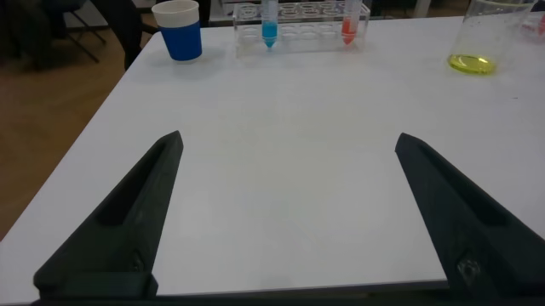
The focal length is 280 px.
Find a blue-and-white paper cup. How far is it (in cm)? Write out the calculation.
Pixel: (186, 45)
Opposite edges: (161, 32), (199, 29)
Size in the image = sqrt((199 - 161)^2 + (32 - 29)^2) = 38 px
Actual size: about 6.4 cm
Depth = focal length * actual size / size in the image = 280 * 6.4 / 38 = 47.2 cm
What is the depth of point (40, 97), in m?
1.834
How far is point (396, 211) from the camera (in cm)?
26.1
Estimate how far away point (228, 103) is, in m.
0.406
